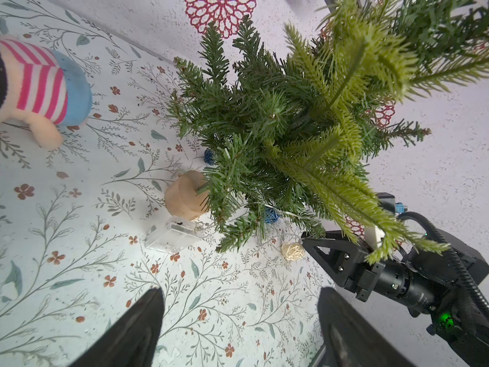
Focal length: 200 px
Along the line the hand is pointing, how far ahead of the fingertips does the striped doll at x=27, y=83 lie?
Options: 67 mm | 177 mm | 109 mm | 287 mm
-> 177 mm
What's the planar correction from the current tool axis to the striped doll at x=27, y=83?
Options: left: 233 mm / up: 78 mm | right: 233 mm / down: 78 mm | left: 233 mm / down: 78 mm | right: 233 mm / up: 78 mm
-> left: 233 mm / up: 78 mm
